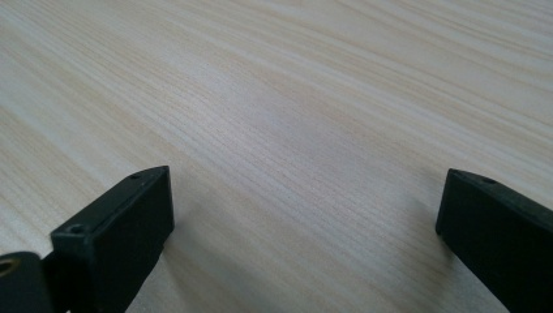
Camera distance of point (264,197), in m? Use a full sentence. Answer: Along the camera's viewing axis, point (264,197) is 0.105m out.
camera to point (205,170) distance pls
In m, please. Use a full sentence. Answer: The distance from the camera to point (205,170) is 0.110m.
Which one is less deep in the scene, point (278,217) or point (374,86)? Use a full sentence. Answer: Comparing point (278,217) with point (374,86), the nearer to the camera is point (278,217).
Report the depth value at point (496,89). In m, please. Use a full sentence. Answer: The camera is separated from point (496,89) by 0.126m.
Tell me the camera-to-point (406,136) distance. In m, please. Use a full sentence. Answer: Relative to the camera, point (406,136) sits at a depth of 0.116m.
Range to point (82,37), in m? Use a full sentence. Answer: The z-distance from the camera to point (82,37) is 0.145m.
